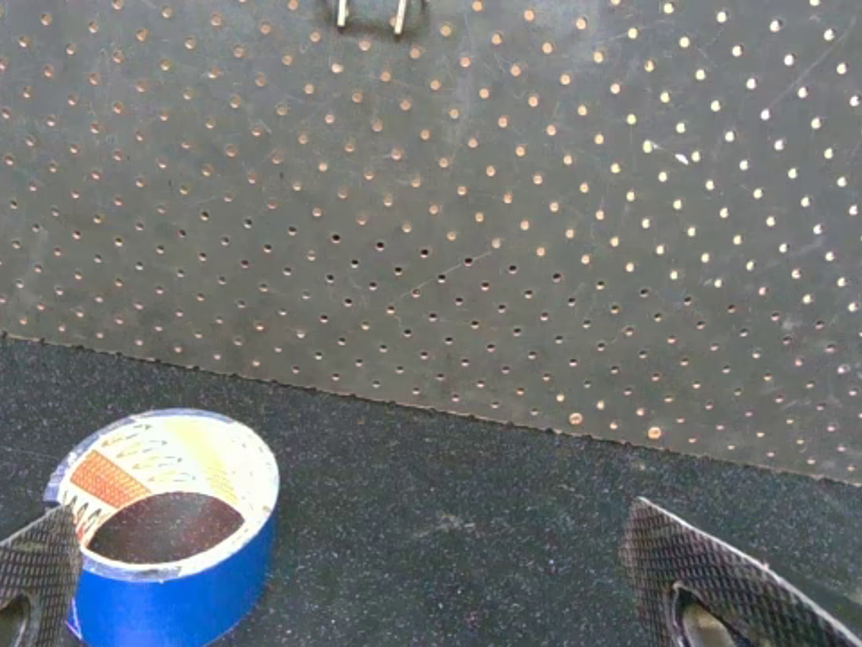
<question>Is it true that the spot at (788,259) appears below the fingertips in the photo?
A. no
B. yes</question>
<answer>A. no</answer>
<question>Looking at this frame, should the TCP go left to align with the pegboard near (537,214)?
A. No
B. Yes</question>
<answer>A. No</answer>
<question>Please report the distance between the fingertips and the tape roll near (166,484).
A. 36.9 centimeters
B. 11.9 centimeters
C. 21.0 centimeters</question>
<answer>C. 21.0 centimeters</answer>
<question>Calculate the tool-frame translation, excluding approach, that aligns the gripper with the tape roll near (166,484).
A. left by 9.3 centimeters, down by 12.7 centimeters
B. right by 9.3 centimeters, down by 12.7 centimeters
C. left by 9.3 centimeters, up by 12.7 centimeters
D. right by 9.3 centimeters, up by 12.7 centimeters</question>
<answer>A. left by 9.3 centimeters, down by 12.7 centimeters</answer>
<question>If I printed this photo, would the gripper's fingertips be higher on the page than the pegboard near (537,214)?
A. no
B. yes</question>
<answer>A. no</answer>
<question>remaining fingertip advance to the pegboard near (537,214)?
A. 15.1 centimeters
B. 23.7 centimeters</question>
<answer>B. 23.7 centimeters</answer>
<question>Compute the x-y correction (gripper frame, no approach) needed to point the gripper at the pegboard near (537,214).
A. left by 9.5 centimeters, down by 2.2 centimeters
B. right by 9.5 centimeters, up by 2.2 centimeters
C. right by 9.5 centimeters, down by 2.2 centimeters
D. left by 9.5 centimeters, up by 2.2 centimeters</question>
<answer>C. right by 9.5 centimeters, down by 2.2 centimeters</answer>
